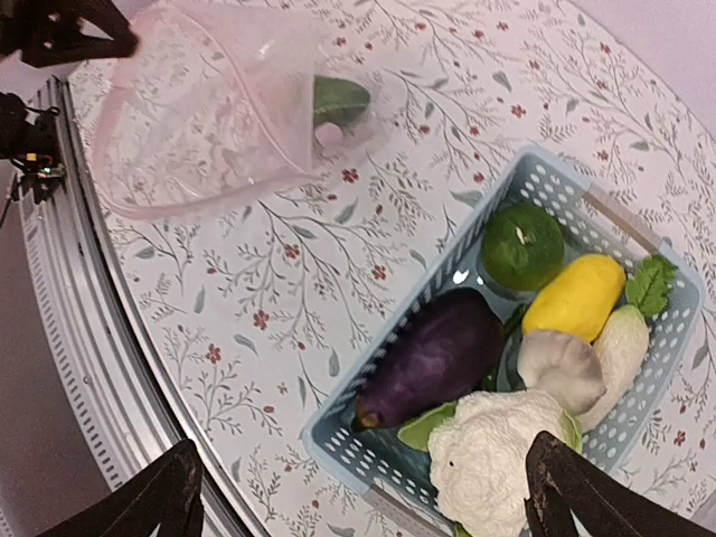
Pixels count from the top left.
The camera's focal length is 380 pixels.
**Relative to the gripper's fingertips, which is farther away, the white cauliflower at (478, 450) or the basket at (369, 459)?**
The basket.

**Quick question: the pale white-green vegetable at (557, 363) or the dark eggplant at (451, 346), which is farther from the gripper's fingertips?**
The pale white-green vegetable.

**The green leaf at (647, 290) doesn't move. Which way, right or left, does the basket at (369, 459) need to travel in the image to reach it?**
Right.

